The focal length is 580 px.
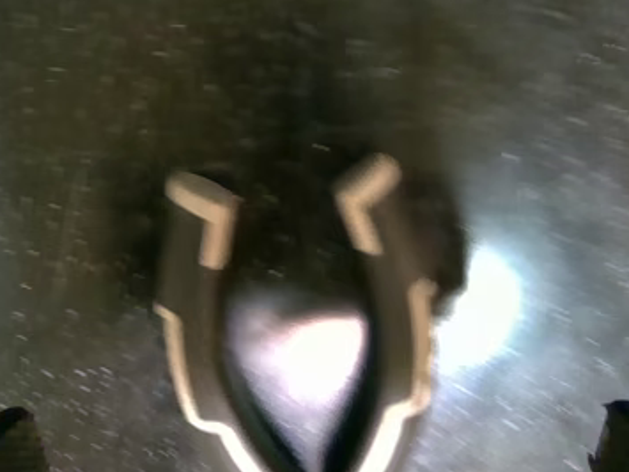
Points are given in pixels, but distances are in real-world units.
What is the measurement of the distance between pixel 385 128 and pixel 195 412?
0.234 ft

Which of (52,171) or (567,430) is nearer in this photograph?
(52,171)

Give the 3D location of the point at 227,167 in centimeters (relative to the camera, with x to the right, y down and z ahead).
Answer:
(-1.8, -1.4, 12.1)

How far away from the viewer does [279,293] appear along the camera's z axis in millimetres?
130

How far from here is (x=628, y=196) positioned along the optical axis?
5.06 inches

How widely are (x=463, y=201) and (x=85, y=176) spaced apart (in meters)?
0.081

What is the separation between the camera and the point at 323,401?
13.8 cm

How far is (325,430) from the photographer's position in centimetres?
14.0

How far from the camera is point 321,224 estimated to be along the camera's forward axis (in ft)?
0.413

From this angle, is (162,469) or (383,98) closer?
(383,98)

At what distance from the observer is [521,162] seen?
12.5 centimetres

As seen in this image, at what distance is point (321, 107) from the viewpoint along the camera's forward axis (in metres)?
0.119

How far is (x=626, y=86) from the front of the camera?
122 mm

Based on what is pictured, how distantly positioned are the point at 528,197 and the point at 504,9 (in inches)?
1.57

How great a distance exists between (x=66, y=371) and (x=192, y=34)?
8.1 cm

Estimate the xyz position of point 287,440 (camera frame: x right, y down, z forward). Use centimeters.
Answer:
(-0.6, 5.0, 14.0)

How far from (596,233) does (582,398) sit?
1.65 inches

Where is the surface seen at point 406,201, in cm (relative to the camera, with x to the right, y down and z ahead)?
(2.0, -0.8, 12.5)

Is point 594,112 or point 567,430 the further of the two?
point 567,430

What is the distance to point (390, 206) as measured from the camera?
111 millimetres

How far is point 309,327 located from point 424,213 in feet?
0.120
